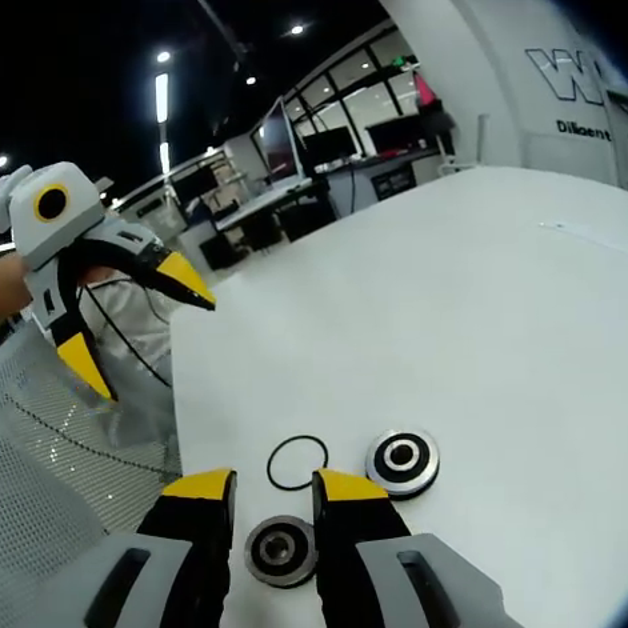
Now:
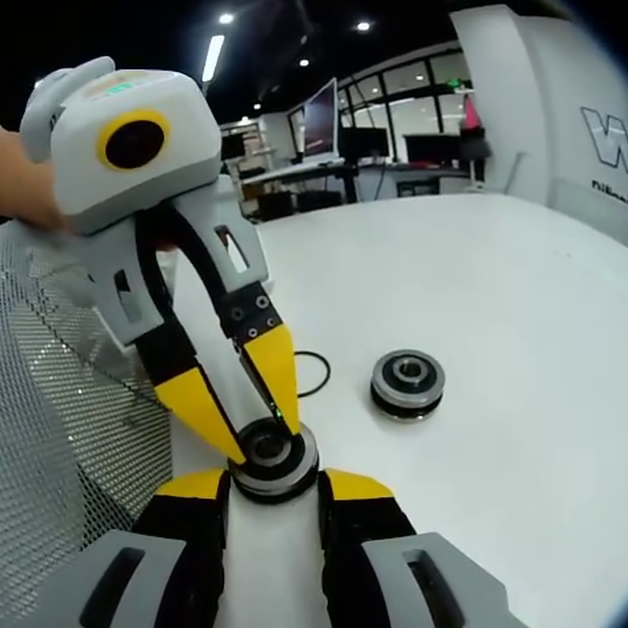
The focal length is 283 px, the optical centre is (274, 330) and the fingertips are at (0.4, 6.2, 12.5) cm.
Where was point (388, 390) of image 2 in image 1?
[383, 482]
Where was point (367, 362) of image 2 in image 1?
[362, 434]
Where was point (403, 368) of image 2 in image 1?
[394, 454]
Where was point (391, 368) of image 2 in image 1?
[382, 457]
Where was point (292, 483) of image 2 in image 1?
[301, 577]
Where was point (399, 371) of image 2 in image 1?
[390, 459]
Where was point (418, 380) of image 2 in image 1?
[411, 465]
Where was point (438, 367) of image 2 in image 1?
[430, 443]
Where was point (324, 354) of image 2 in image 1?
[319, 434]
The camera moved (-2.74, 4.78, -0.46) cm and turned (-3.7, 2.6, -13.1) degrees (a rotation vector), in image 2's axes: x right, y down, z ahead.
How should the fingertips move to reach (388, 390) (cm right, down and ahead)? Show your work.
In image 1: (383, 482)
Lens distortion: too large to triangulate
Depth ≈ 13.4 cm
Right of the camera ≈ 5.9 cm
Down from the camera ≈ 3.0 cm
Offset = (right, down, depth) − fingertips = (5.9, 3.0, 13.4) − (0.4, 6.2, 12.5) = (5.5, -3.2, 0.9) cm
Would closing now pinch that exact spot? no
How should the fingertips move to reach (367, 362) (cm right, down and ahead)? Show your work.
In image 1: (362, 434)
Lens distortion: too large to triangulate
Depth ≈ 17.9 cm
Right of the camera ≈ 6.2 cm
Down from the camera ≈ 2.1 cm
Offset = (right, down, depth) − fingertips = (6.2, 2.1, 17.9) − (0.4, 6.2, 12.5) = (5.8, -4.1, 5.4) cm
Would closing now pinch that exact spot? no
